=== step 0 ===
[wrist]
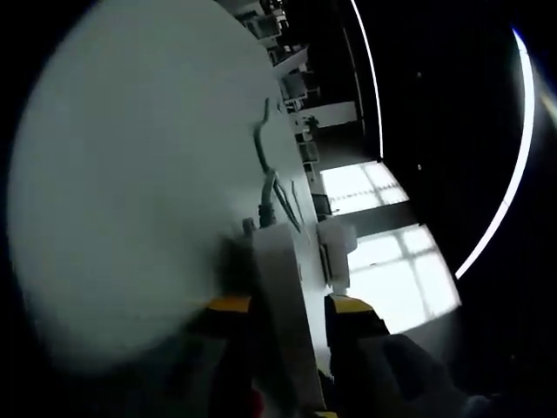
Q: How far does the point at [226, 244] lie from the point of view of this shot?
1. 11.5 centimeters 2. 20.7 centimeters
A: 1
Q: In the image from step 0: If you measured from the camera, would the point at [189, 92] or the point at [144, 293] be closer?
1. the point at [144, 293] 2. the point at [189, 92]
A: 1
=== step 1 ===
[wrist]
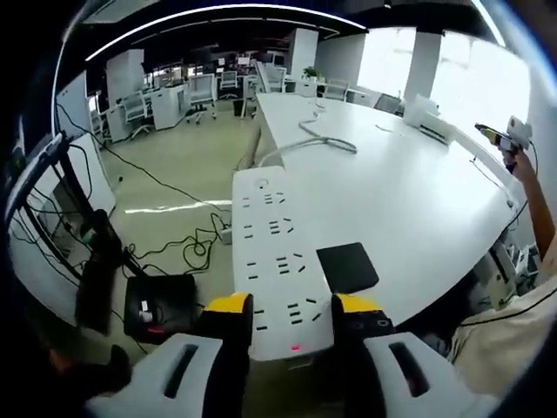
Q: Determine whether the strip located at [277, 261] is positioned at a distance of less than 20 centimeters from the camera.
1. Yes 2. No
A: 1
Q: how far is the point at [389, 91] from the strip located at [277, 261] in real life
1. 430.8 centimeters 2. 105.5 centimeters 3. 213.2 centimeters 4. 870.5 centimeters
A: 1
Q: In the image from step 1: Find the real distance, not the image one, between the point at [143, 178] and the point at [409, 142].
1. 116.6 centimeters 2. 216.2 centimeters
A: 2
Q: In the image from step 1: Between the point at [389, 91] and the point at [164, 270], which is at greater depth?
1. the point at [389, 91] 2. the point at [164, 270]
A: 1
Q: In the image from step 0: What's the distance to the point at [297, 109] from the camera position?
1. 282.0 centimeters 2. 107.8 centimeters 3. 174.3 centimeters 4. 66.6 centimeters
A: 1
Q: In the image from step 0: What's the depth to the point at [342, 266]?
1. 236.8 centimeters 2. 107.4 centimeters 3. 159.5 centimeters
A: 2
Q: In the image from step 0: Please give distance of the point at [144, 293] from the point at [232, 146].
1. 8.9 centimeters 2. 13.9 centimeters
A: 2
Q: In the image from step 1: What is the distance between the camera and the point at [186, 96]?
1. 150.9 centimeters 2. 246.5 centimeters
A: 2
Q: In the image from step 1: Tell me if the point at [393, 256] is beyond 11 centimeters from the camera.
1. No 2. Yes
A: 2
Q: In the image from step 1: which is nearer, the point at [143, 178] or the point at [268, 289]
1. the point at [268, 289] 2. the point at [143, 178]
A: 1
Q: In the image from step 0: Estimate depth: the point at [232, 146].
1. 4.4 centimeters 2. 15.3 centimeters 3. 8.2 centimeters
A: 2
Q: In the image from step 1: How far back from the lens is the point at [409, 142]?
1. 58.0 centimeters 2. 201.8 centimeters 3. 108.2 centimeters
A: 1
